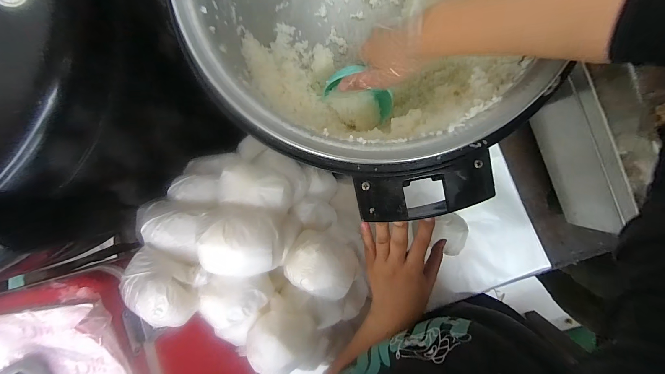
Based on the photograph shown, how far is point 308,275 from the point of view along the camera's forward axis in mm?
314

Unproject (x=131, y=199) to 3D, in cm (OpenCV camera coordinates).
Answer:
(-27.0, 1.7, 37.7)

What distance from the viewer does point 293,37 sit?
460 millimetres

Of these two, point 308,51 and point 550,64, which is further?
point 308,51

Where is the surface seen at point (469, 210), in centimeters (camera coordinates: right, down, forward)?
(25.6, 4.3, 52.2)

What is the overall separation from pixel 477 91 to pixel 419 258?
17.9cm

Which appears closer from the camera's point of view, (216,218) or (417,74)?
(216,218)

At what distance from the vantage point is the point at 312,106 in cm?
39.6

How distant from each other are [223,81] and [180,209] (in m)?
0.16

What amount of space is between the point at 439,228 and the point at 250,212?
13.29 inches

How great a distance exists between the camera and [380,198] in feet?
0.82

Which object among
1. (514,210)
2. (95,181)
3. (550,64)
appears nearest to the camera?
(550,64)

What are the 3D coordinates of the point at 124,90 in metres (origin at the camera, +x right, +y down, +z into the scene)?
(-0.242, -0.113, 0.326)

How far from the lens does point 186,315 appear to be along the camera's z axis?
29.1 centimetres

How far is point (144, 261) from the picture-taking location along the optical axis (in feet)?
0.95

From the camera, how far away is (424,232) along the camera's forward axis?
0.29 m

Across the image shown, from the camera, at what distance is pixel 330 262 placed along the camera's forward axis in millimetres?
316

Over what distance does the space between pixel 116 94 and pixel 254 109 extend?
20.1 cm

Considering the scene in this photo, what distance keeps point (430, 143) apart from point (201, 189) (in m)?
0.27

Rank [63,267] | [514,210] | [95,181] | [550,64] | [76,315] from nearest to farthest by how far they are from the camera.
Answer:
[550,64] → [76,315] → [95,181] → [63,267] → [514,210]

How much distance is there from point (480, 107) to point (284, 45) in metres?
0.34

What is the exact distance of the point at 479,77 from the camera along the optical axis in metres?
0.27

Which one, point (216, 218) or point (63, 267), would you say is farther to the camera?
point (63, 267)
